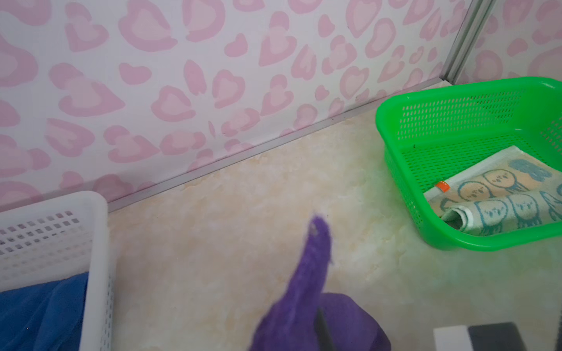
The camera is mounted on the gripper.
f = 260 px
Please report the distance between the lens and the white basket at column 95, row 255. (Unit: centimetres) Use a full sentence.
The range from the camera to the white basket at column 95, row 255 is 30.4cm.

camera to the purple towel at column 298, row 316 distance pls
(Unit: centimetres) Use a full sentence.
The depth at the purple towel at column 298, row 316 is 7.7cm.

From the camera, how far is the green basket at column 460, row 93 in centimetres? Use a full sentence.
The depth at the green basket at column 460, row 93 is 43.7cm.

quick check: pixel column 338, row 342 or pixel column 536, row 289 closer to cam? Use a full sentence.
Between pixel column 338, row 342 and pixel column 536, row 289, the one closer to the camera is pixel column 338, row 342.

